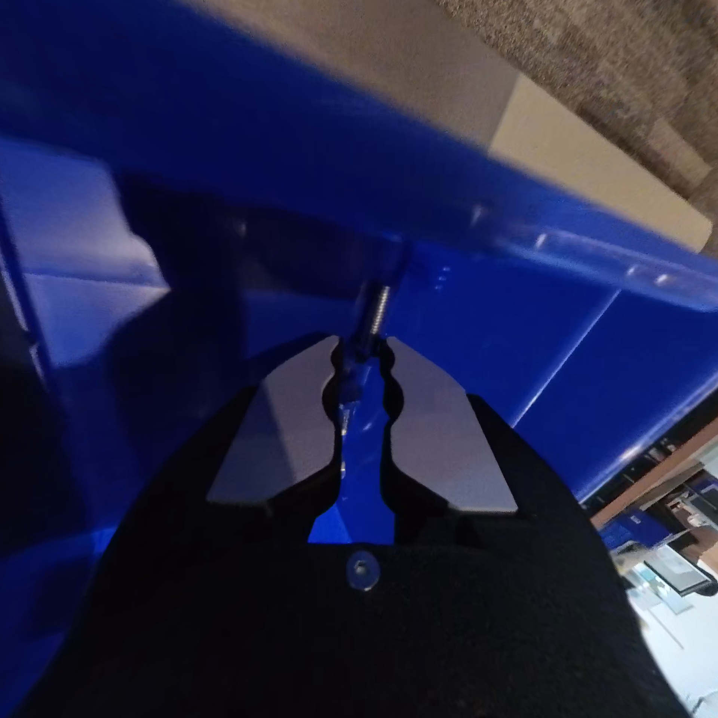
At what distance from the camera does the bolt seen at (x=377, y=313) appear?
1. 2.5 inches
2. 5.2 inches
2
What's the distance between the bolt seen at (x=377, y=313) and the bin seen at (x=505, y=349)?
1. 2.2 inches
2. 4.3 inches
3. 8.5 inches
1
How far from the camera would you say the bin seen at (x=505, y=349) is?
1. 7.0 inches
2. 3.8 inches
3. 2.0 inches
2
Need to know if the spot at (x=186, y=199) is further from the camera than the spot at (x=626, y=577).
1. No
2. Yes
1
